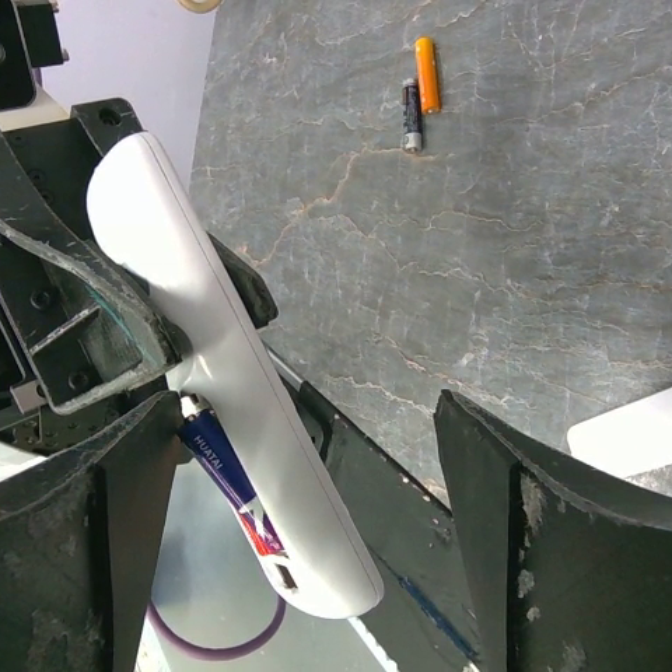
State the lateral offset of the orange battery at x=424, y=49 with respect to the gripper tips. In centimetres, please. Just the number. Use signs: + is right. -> 6.8
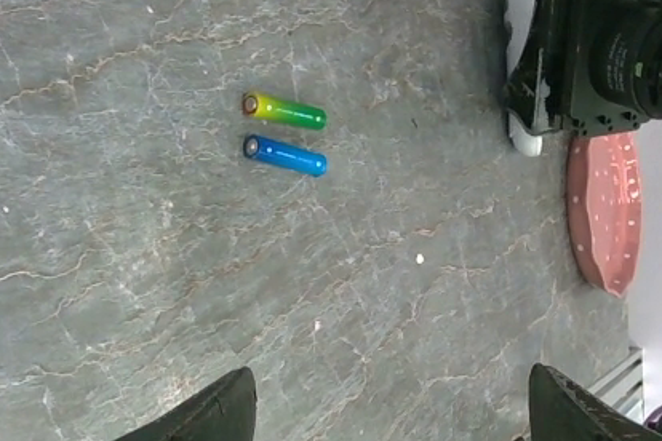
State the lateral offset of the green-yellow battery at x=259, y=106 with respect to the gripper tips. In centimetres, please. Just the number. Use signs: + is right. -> -5.5
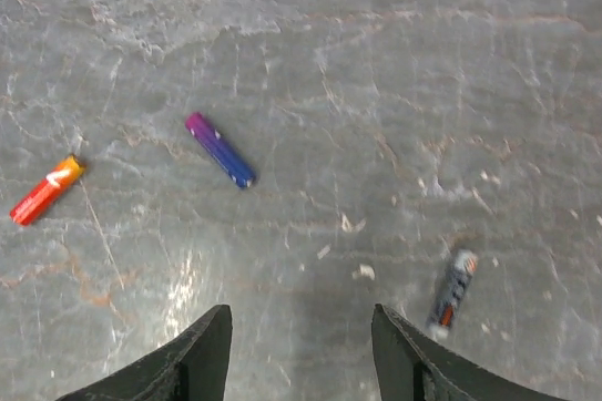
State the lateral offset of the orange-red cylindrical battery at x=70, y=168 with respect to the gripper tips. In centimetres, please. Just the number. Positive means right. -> -11.2
